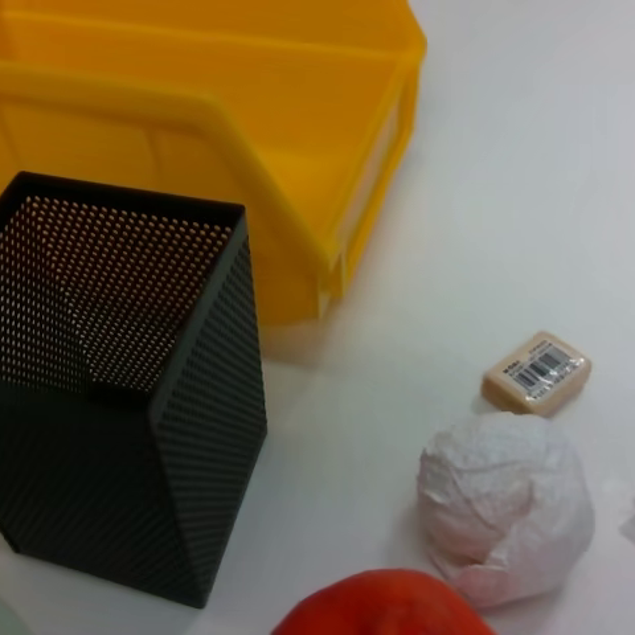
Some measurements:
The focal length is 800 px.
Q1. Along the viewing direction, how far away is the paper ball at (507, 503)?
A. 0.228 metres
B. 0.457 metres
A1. A.

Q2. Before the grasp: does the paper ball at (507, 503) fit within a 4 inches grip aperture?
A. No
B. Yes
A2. B.

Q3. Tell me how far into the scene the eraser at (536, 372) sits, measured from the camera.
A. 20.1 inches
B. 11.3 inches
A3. B.

